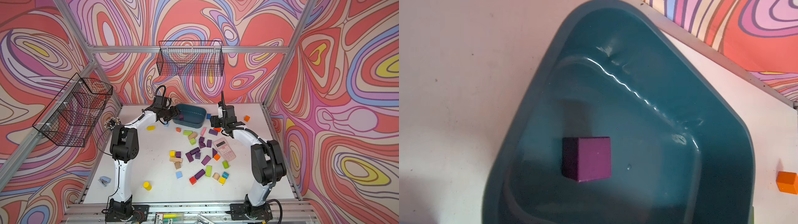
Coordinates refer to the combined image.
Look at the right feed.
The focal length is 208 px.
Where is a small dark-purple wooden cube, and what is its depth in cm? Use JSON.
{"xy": [591, 158], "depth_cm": 15.3}
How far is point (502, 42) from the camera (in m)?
0.149
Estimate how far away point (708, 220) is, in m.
0.237
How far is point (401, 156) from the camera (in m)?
0.116
